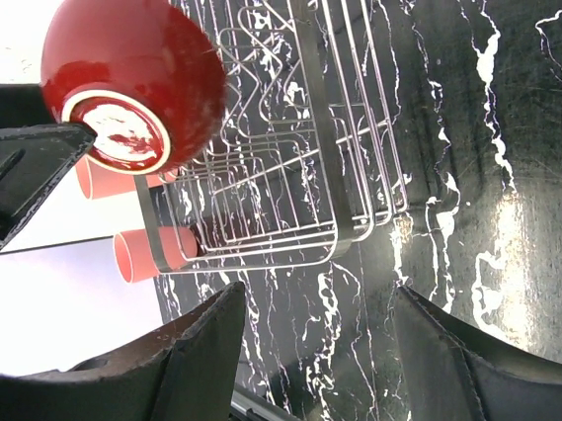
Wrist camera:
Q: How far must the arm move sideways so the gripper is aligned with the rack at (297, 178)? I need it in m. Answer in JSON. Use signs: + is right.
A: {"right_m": -0.020}
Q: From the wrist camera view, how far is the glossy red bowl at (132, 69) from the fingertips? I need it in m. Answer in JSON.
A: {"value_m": 0.164}
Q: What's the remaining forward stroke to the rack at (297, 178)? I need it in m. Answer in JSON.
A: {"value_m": 0.224}
